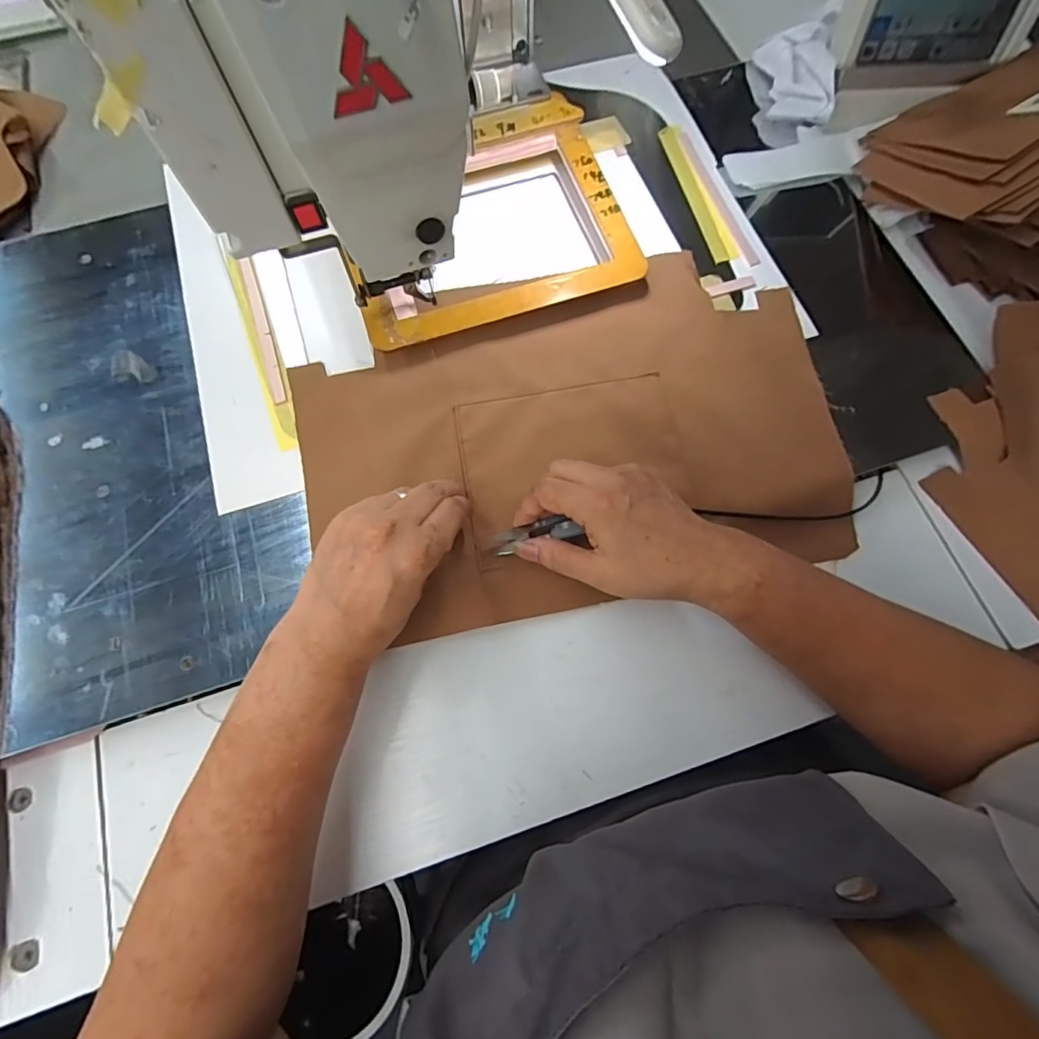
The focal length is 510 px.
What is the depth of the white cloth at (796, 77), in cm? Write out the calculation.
Endpoints: (792, 27), (792, 144)
Physical size ≈ 11.8 cm
Size in pixels = 144 − 27 = 117 px
Depth = focal length × physical size / size in pixels = 510 × 11.8 / 117 = 51.4 cm
